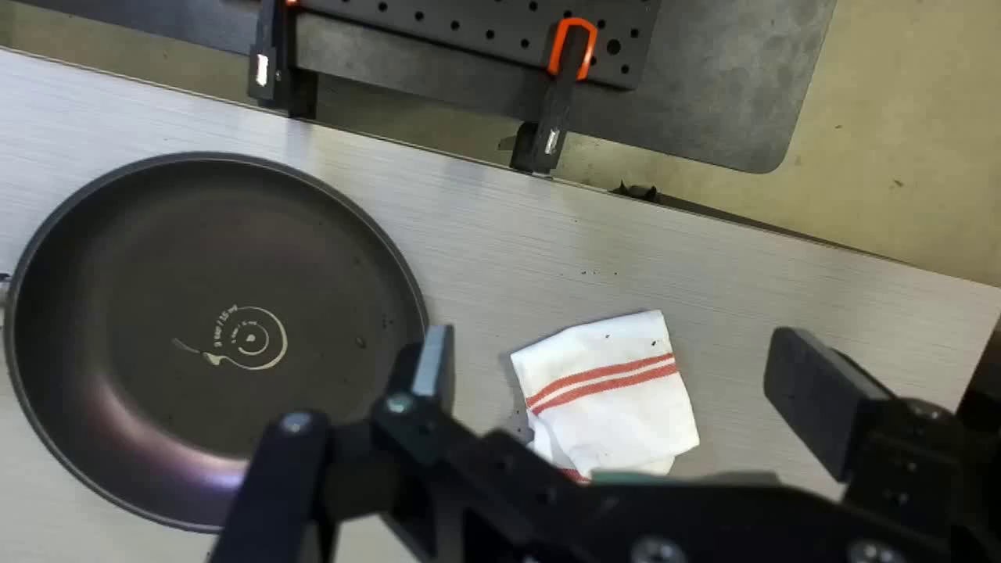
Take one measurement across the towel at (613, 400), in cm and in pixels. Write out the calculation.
Real span ≈ 14.9 cm
Edge pixels: (527, 420), (684, 385)
Span in the image = √((684 − 527)² + (420 − 385)²) = 161 px
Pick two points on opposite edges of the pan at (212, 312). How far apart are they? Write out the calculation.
Real span ≈ 28.9 cm
Edge pixels: (40, 439), (351, 203)
Span in the image = √((351 − 40)² + (439 − 203)²) = 390 px
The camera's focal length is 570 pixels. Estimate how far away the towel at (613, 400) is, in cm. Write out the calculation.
Distance from the camera = focal length × real span ÷ span in the image = 570 × 14.9 ÷ 161 = 52.8 cm
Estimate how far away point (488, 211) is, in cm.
49.5
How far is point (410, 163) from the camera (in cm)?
47.8
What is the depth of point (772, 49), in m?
0.441
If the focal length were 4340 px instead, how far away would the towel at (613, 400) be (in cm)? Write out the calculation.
Distance from the camera = focal length × real span ÷ span in the image = 4340 × 14.9 ÷ 161 = 401.7 cm
